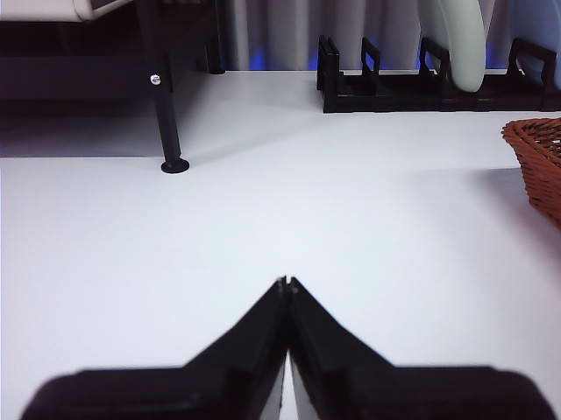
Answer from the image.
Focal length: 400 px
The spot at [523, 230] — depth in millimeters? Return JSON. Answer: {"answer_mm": 335}
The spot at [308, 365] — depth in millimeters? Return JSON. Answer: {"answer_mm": 84}
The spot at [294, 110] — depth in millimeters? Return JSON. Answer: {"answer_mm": 566}
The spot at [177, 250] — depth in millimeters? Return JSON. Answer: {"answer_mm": 311}
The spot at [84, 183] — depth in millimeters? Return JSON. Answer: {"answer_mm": 395}
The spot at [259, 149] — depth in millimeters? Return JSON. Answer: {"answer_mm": 462}
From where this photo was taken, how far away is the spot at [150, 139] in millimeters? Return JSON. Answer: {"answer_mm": 480}
